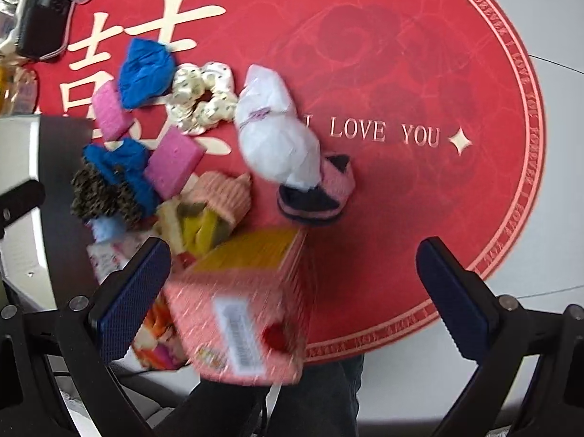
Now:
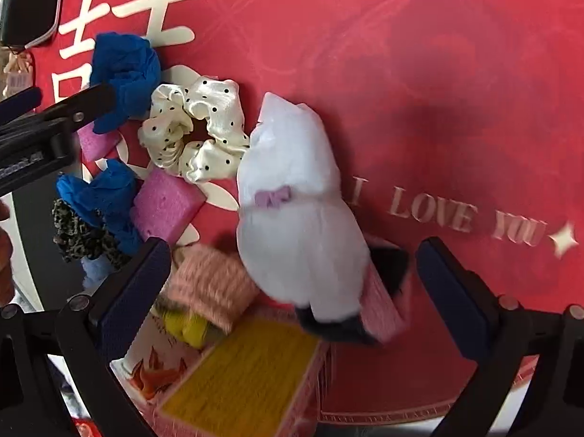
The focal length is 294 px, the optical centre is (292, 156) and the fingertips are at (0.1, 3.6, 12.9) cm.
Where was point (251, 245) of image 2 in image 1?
[249, 142]
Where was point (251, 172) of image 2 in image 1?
[245, 105]
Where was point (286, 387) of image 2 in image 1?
[279, 249]
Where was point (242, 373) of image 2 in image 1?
[245, 247]
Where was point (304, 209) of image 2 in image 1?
[278, 118]
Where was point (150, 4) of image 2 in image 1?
[160, 25]
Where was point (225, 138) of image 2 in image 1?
[225, 95]
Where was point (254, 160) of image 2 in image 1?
[246, 100]
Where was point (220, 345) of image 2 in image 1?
[225, 243]
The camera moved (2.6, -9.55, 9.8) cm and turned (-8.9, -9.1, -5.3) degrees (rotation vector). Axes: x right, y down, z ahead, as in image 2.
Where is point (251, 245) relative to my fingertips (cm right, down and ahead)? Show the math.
Match in image 1: (249, 142)
Lens distortion: small
Corrected for the turn = (249, 142) rotated by (8.9, 9.1, 5.3) degrees = (299, 94)
Disparity in y = 94 - 245 = -151 px
Pixels from centre = 94 - 156 = -62 px
Depth = (focal length * move down - pixels from centre * move ahead) / disparity = (294 * (-9.55) - (-62) * 9.8) / (-151) = (-2807.7 - (-607.6)) / (-151) = -2200.1 / (-151) = 14.6 cm
Right of the camera ≈ -2.1 cm
Down from the camera ≈ 4.6 cm
From the fingertips = (right, down, depth) - fingertips = (-2.1, 4.6, 14.6) - (0.1, 3.6, 12.9) = (-2.2, 1.0, 1.7) cm
Is that point where the fingertips would close? maybe
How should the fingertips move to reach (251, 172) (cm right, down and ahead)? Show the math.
Match in image 1: (245, 105)
Lens distortion: small
Corrected for the turn = (245, 105) rotated by (8.9, 9.1, 5.3) degrees = (298, 55)
Disparity in y = 55 - 172 = -117 px
Pixels from centre = 55 - 156 = -101 px
Depth = (focal length * move down - pixels from centre * move ahead) / disparity = (294 * (-9.55) - (-101) * 9.8) / (-117) = (-2807.7 - (-989.8)) / (-117) = -1817.9 / (-117) = 15.5 cm
Right of the camera = (x - centre x) * depth / focal length = (251 - 292) * 15.5 / 294 = -2.2 cm
Down from the camera = (y - centre y) * depth / focal length = (172 - 156) * 15.5 / 294 = 0.8 cm
From the fingertips = (right, down, depth) - fingertips = (-2.2, 0.8, 15.5) - (0.1, 3.6, 12.9) = (-2.3, -2.8, 2.6) cm
Is that point where the fingertips would close? no
